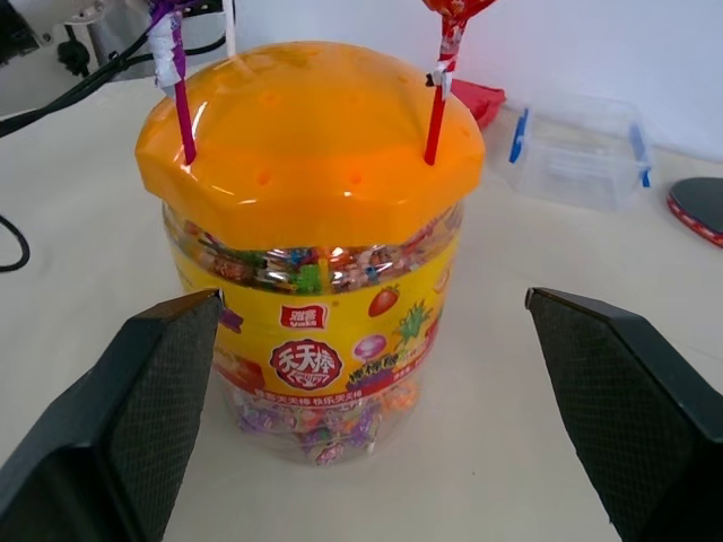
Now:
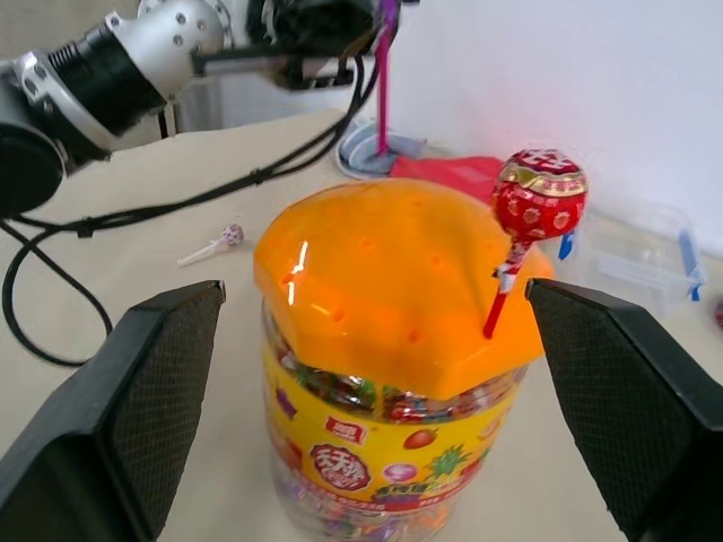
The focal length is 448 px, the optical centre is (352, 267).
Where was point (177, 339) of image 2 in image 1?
on the gripper
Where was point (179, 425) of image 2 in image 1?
on the gripper
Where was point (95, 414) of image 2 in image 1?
on the gripper
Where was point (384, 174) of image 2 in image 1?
hidden
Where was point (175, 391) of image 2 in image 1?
on the gripper
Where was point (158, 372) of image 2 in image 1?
on the gripper
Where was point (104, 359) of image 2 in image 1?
on the gripper
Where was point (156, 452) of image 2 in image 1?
on the gripper
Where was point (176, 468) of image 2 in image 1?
on the gripper
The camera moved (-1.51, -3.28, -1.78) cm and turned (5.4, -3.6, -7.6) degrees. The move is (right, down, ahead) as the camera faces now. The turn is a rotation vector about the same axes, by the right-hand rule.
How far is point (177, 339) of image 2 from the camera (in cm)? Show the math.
In image 1: it moves with the camera, so can't triangulate
Depth: about 7.6 cm
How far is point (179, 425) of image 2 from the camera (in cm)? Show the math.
In image 1: it moves with the camera, so can't triangulate
Depth: about 7.5 cm
